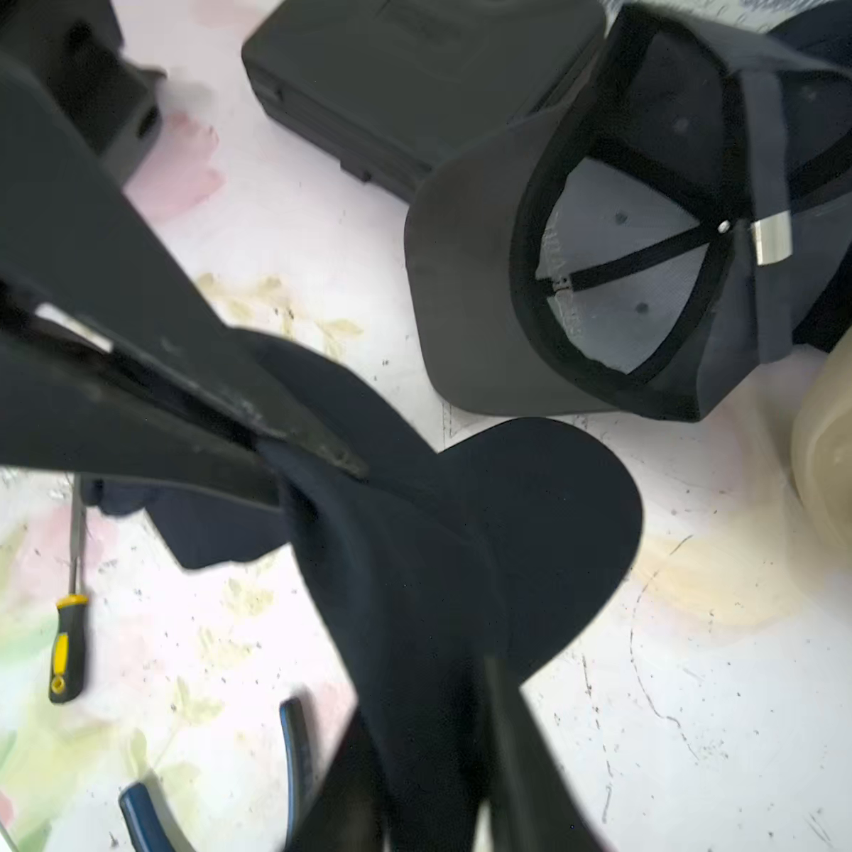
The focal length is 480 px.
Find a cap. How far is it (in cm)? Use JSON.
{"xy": [625, 243], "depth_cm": 36.0}
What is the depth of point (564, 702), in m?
0.29
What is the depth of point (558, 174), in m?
0.30
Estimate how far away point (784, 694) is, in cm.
28.5
